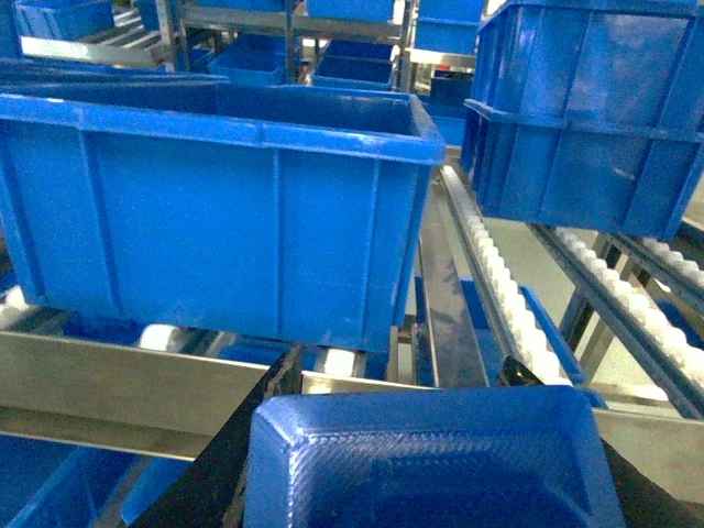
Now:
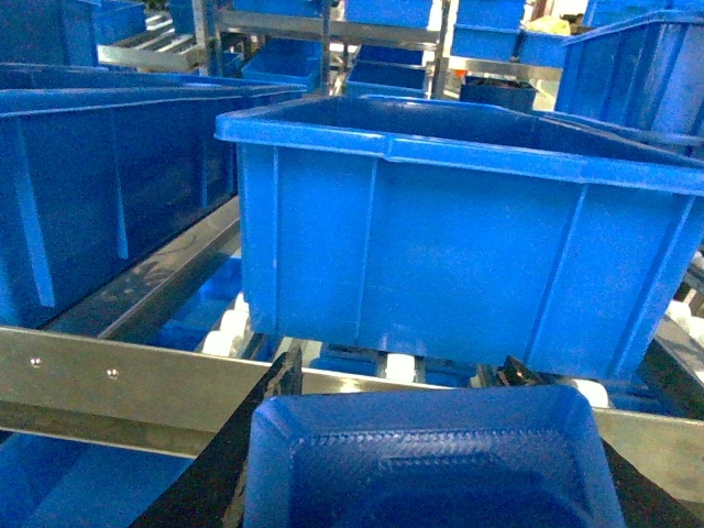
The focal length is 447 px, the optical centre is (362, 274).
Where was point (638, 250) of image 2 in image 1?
[350, 217]
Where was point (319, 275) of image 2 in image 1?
[67, 247]
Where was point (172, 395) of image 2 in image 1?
out of view
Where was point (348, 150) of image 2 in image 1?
[43, 120]
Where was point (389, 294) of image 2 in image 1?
[134, 265]
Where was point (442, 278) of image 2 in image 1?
[177, 249]
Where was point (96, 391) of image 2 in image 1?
out of view
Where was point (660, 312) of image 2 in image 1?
[390, 280]
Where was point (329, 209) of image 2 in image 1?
[56, 181]
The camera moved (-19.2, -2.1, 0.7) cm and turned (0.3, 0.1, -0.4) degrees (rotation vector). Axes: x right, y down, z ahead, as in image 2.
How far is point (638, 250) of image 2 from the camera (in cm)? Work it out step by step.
Same point in image 1: (350, 217)
Lens distortion: small
Corrected for the turn = (350, 217) rotated by (-0.3, -0.1, 0.4) degrees = (350, 219)
Disparity in x = 350 - 638 = -288 px
Pixels from centre = 350 - 362 = -12 px
Depth = (focal length × move right - pixels from centre × move ahead) / disparity = (447 × (-19.2) - (-12) × 0.7) / (-288) = (-8582.4 - (-8.4)) / (-288) = -8574 / (-288) = 29.8 cm
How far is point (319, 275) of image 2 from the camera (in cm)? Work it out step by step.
Same point in image 1: (67, 247)
Lens distortion: small
Corrected for the turn = (67, 247) rotated by (-0.3, -0.1, 0.4) degrees = (66, 247)
Disparity in x = 66 - 319 = -253 px
Pixels from centre = 66 - 362 = -296 px
Depth = (focal length × move right - pixels from centre × move ahead) / disparity = (447 × (-19.2) - (-296) × 0.7) / (-253) = (-8582.4 - (-207.2)) / (-253) = -8375.2 / (-253) = 33.1 cm
